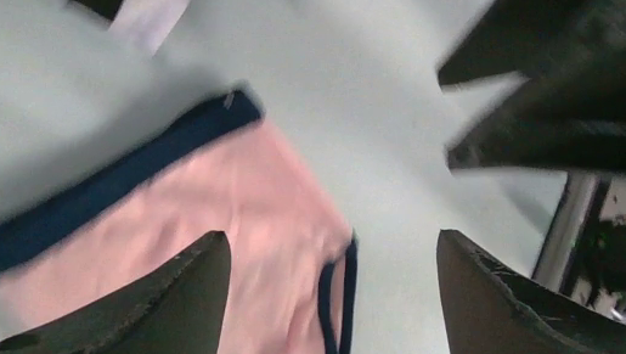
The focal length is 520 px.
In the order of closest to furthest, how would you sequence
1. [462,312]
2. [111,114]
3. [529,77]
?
1. [462,312]
2. [529,77]
3. [111,114]

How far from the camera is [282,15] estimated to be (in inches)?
11.54

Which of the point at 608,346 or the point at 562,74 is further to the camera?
the point at 562,74

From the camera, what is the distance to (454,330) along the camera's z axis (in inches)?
4.98

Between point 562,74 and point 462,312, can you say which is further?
point 562,74

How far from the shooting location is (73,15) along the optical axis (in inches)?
9.25

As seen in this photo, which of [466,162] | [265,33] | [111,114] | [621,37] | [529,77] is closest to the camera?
[621,37]

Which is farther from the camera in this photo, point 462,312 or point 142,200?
point 142,200

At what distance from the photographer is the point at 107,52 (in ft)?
0.796

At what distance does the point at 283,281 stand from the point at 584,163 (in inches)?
6.59

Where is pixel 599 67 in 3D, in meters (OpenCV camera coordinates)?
(0.100, -0.038, 0.177)

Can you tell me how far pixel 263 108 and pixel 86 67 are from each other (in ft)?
0.290

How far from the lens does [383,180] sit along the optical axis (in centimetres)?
33.4

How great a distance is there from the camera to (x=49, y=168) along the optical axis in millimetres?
230

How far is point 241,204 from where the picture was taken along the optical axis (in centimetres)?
28.0

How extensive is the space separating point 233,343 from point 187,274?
0.599 ft

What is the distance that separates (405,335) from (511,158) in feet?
0.579

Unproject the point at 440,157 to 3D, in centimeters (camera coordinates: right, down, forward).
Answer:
(9.0, -1.4, 36.2)

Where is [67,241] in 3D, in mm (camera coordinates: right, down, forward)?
(-107, 28, 233)

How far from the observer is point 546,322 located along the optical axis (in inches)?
3.12

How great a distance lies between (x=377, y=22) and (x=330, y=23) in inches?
1.49

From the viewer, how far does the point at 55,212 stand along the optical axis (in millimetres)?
220

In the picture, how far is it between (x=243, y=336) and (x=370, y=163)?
0.418ft
